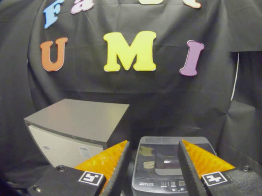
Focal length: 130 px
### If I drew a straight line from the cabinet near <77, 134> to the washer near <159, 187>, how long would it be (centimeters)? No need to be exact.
35 centimeters.

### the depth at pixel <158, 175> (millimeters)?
421 millimeters.

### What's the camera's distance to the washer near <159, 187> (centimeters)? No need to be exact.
36 centimeters.

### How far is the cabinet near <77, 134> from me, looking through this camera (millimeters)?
357 millimeters.

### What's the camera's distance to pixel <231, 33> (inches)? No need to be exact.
23 inches.

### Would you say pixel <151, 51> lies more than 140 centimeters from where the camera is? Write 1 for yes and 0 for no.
0

